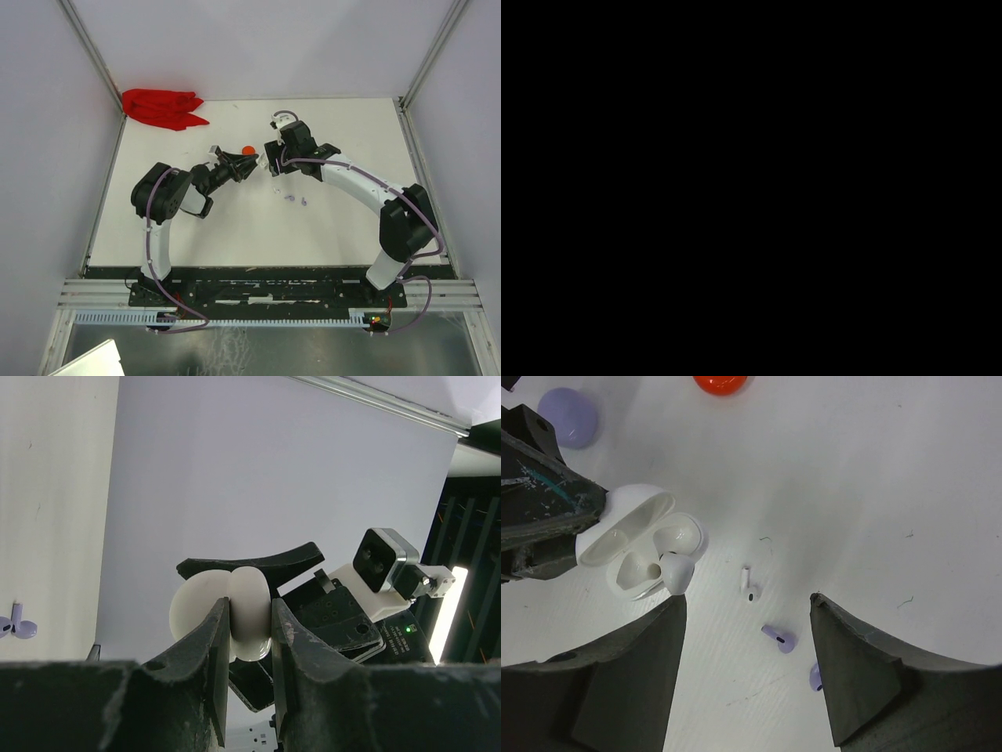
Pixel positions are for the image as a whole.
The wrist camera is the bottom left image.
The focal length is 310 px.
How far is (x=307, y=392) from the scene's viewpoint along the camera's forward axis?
2.433ft

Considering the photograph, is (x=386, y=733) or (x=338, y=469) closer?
(x=386, y=733)

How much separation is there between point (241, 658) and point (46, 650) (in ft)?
1.01

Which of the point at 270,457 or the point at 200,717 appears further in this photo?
the point at 270,457

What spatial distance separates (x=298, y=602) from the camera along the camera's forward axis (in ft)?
0.87

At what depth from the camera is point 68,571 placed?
1.310 ft

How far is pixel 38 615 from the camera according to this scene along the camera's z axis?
307 millimetres

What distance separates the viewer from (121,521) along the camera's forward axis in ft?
2.27

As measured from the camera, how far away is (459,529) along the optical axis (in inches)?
79.93

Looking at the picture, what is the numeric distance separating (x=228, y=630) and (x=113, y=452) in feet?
2.22

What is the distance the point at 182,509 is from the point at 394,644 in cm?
57.6

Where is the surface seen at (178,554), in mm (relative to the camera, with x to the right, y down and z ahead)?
(-187, -22, 747)

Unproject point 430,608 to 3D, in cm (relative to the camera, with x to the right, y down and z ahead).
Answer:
(123.4, 31.5, 212.8)

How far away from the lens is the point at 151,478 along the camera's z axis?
2.255ft

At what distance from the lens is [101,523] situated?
1.920 ft

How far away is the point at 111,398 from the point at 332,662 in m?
0.61
